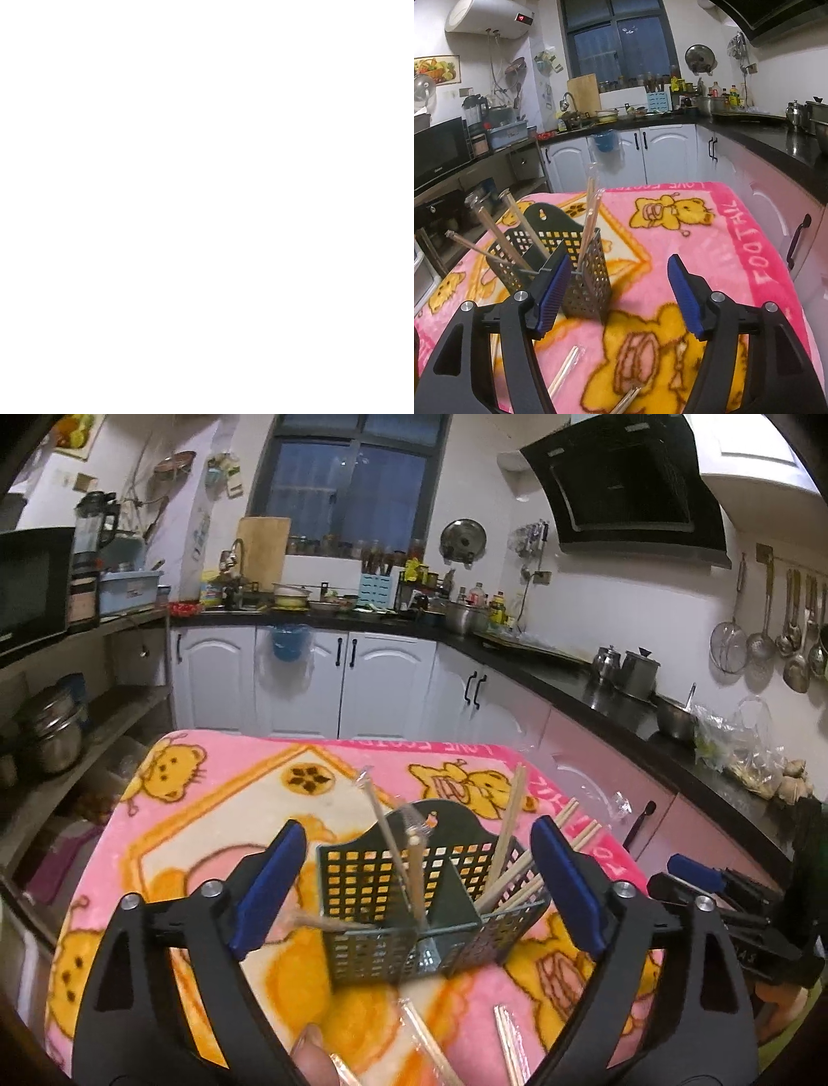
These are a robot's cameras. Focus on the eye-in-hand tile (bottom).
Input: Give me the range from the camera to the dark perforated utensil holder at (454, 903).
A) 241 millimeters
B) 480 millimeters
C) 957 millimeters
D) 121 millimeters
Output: A
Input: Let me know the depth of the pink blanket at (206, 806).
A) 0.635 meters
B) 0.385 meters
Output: B
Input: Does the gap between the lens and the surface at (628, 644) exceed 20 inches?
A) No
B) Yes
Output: B
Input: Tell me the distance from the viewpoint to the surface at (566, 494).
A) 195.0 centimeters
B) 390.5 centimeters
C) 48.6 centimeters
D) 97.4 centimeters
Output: D
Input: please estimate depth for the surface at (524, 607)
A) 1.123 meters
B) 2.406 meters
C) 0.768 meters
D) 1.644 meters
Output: D
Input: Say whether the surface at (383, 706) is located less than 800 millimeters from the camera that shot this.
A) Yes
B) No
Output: B
